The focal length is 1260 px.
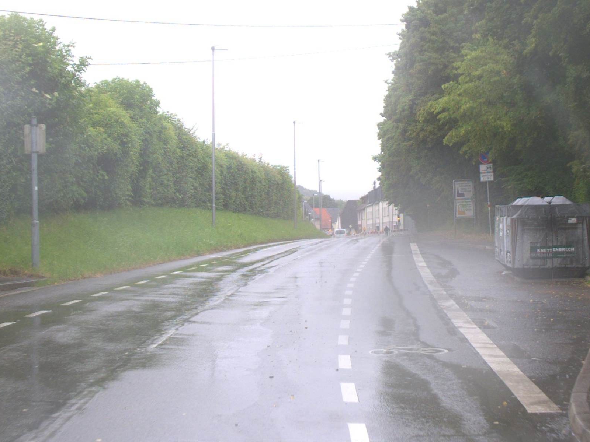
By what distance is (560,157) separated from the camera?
44033 mm

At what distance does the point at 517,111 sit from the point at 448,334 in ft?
83.3

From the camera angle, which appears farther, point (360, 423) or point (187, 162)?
point (187, 162)

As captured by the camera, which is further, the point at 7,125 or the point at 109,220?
the point at 109,220

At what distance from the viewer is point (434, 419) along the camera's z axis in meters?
8.92

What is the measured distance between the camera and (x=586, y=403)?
917 cm

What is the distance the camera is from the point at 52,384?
26.2m

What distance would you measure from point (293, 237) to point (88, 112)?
1507 inches

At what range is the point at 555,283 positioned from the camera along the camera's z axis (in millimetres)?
24397

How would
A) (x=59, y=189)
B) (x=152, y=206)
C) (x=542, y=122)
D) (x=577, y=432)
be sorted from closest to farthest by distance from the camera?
1. (x=577, y=432)
2. (x=59, y=189)
3. (x=542, y=122)
4. (x=152, y=206)

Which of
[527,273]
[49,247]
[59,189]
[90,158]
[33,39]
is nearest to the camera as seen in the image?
[527,273]

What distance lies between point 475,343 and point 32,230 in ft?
56.9

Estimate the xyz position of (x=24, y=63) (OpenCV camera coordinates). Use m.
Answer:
(-6.13, -3.55, 28.54)

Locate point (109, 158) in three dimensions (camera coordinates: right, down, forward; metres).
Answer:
(-5.57, -1.86, 37.86)

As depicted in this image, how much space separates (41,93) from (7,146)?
2.88m

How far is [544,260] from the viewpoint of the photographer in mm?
24208

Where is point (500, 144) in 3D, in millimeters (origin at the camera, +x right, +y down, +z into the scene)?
(6626, -2456, 40801)

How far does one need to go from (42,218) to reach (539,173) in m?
22.6

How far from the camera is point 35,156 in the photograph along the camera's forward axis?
1173 inches

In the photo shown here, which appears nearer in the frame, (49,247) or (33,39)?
(49,247)

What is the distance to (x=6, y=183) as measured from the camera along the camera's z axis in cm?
2746

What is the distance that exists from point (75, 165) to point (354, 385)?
73.7 feet

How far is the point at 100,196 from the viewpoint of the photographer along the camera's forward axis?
37334 mm
